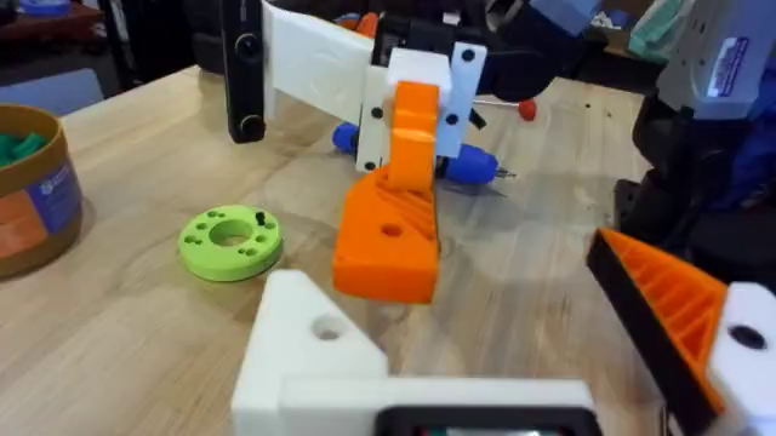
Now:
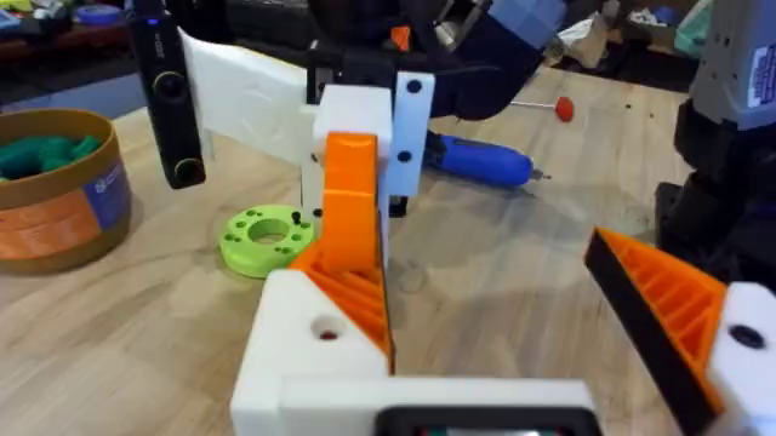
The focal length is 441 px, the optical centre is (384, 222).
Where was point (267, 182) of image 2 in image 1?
[229, 182]
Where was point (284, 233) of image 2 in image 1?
[247, 234]
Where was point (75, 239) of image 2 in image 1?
[19, 244]
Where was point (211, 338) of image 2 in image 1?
[171, 346]
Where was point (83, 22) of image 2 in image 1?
[28, 12]
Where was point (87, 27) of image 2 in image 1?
[34, 18]
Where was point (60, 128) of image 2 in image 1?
[0, 126]
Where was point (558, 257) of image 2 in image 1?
[523, 254]
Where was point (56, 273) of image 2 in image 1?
out of view
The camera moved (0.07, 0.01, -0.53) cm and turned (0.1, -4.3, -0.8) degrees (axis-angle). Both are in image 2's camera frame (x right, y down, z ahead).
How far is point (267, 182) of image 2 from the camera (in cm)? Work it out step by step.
In image 1: (229, 182)
Lens distortion: small
Corrected for the turn = (229, 182) rotated by (-0.1, 4.3, 0.8) degrees = (266, 182)
Shift in x = 266 - 267 = -1 px, too small to triangulate
Depth by eye ~ 51.2 cm
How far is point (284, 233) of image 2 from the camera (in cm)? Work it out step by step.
In image 1: (247, 234)
Lens distortion: small
Corrected for the turn = (247, 234) rotated by (-0.1, 4.3, 0.8) degrees = (282, 233)
Shift in x = 282 - 284 = -2 px, too small to triangulate
Depth by eye ~ 43.0 cm
